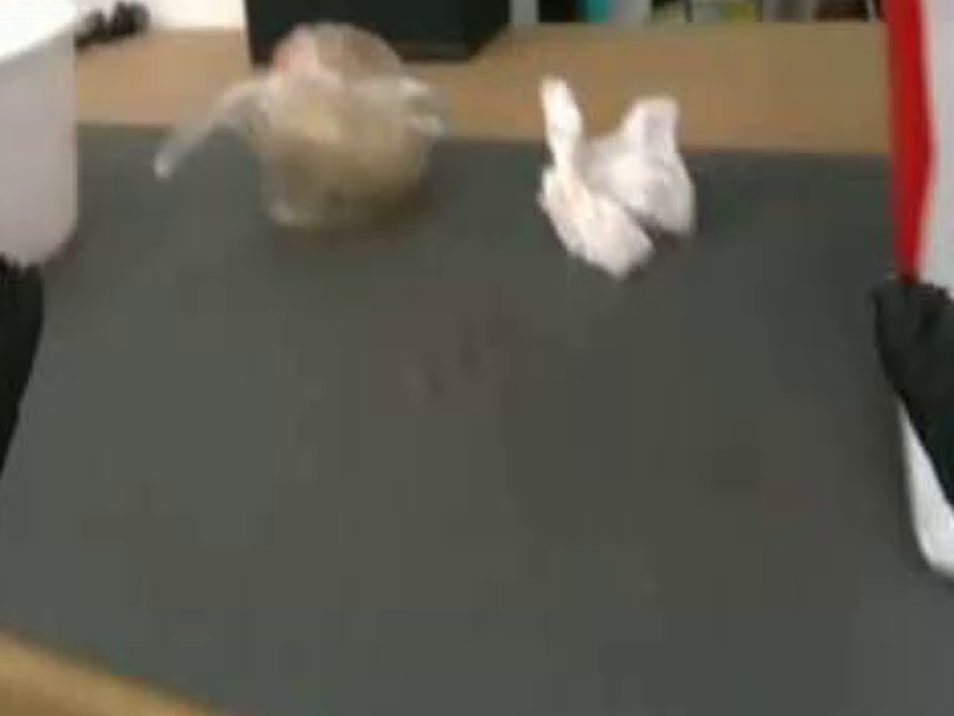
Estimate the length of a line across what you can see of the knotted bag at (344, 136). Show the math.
True size ≈ 10.8 cm
Opposite edges: (228, 89), (427, 171)
Apparent size = √((427 - 228)² + (171 - 89)²) = 215 px
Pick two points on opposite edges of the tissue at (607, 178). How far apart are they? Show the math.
True size ≈ 7.1 cm
Opposite edges: (541, 177), (692, 180)
Apparent size = √((692 - 541)² + (180 - 177)²) = 151 px
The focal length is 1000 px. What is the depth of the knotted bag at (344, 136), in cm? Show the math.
Distance = focal length × true size / apparent size = 1000 × 10.8 / 215 = 50.2 cm
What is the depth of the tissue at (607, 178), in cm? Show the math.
Distance = focal length × true size / apparent size = 1000 × 7.1 / 151 = 47.0 cm
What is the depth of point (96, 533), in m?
0.340
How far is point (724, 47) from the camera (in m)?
0.730
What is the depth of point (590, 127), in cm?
61.6
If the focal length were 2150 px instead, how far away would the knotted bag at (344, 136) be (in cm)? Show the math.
Distance = focal length × true size / apparent size = 2150 × 10.8 / 215 = 108.0 cm
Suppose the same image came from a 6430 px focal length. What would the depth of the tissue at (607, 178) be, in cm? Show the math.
Distance = focal length × true size / apparent size = 6430 × 7.1 / 151 = 302.3 cm
